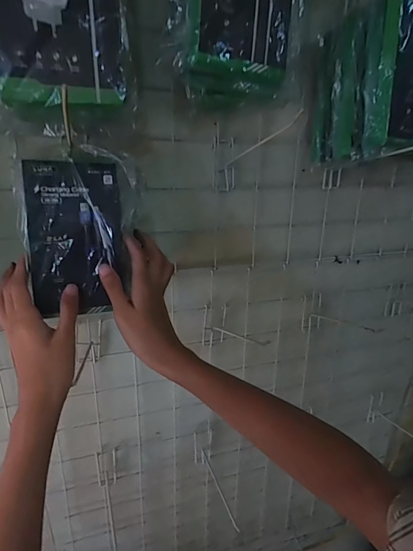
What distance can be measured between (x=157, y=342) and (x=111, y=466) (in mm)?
366

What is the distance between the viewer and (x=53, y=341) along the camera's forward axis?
32.3cm

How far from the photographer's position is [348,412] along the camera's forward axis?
0.743 meters

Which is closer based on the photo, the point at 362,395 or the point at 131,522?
the point at 131,522

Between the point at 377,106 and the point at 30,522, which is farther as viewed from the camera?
the point at 377,106

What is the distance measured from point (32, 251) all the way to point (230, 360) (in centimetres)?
37.4

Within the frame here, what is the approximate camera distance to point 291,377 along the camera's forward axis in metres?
0.652

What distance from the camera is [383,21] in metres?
0.363

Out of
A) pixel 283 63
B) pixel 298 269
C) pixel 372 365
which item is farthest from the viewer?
pixel 372 365

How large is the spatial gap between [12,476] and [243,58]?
399 mm

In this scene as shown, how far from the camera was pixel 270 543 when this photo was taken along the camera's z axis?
0.819m

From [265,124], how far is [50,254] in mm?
318

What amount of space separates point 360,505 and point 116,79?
42.2 cm

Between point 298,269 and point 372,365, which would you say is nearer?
point 298,269

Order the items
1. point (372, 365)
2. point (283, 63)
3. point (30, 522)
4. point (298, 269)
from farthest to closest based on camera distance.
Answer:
point (372, 365)
point (298, 269)
point (283, 63)
point (30, 522)

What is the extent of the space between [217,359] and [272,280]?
16.5 centimetres

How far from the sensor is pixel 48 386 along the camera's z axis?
0.315 meters

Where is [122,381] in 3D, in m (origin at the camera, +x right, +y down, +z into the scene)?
(-0.129, 0.161, 0.551)

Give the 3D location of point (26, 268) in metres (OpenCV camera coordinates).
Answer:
(-0.175, -0.007, 0.352)

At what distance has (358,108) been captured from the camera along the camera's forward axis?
1.282ft

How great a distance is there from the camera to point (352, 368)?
27.10 inches

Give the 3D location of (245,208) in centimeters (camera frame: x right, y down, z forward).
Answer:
(5.6, -9.6, 51.6)

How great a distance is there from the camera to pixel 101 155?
1.209 feet
